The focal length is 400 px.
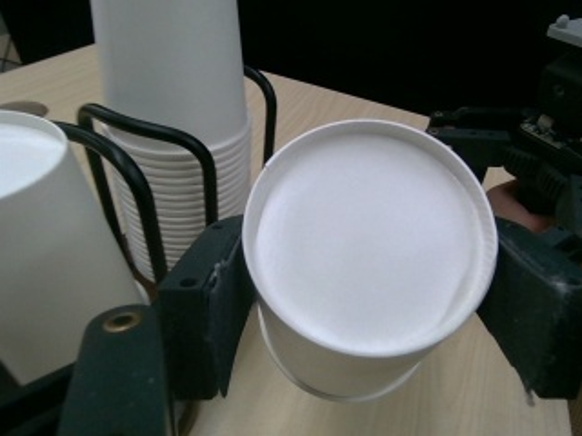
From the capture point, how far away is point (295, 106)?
476mm

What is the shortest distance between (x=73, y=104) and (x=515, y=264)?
1.546 feet

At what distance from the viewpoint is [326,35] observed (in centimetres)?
71.6

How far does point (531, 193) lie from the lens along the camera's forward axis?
21.8 centimetres

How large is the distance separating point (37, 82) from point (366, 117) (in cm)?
37.7

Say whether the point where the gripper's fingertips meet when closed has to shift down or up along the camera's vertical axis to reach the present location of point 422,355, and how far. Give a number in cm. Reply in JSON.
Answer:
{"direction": "down", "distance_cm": 2.1}

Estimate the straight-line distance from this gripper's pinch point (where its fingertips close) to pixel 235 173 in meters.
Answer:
0.118

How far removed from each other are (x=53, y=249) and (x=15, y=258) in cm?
1.0

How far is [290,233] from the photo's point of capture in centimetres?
8.6

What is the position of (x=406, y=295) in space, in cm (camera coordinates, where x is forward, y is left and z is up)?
(8.0, -2.4, -1.6)

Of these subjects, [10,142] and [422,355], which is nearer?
[422,355]

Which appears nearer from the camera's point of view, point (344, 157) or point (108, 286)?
point (344, 157)

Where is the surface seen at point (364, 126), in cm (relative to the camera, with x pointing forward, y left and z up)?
(8.9, -1.7, 2.1)

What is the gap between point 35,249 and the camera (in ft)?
0.395

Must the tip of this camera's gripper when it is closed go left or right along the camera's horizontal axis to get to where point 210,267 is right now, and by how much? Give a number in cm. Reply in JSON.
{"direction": "left", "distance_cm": 3.5}

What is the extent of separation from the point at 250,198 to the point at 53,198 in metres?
0.071

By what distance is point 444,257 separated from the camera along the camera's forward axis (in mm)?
82

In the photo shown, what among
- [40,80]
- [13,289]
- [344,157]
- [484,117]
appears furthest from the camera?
[40,80]

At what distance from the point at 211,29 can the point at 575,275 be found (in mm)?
158

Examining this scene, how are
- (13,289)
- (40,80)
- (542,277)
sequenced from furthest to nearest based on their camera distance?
(40,80), (13,289), (542,277)

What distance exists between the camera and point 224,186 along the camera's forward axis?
0.697ft

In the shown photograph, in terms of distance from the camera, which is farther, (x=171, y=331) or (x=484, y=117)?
(x=484, y=117)

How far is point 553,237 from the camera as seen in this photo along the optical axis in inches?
6.21

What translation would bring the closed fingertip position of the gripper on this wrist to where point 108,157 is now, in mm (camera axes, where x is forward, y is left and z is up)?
(35, 84, 29)

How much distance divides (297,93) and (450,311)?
46.1 centimetres

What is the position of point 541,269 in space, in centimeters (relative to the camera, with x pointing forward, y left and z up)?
(7.0, -4.7, -1.0)

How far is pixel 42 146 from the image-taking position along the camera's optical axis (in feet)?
0.420
